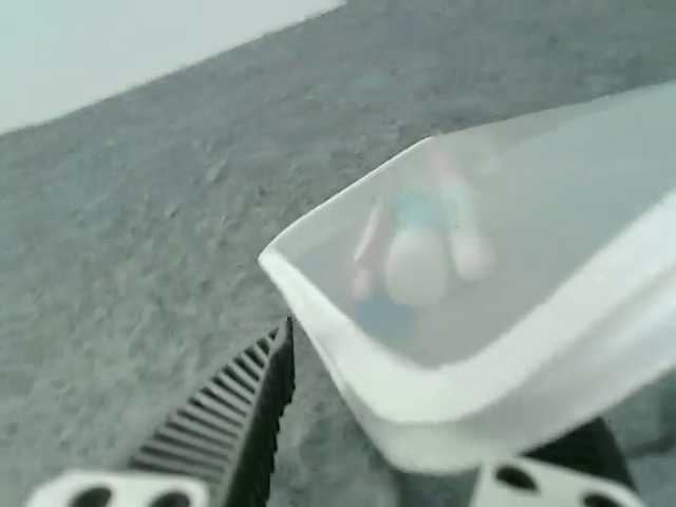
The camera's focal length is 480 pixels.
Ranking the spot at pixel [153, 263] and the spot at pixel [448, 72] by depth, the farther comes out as the spot at pixel [448, 72].
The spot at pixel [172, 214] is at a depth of 10.9 in.
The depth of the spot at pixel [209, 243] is 10.4 in.
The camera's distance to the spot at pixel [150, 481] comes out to 2.9 in.
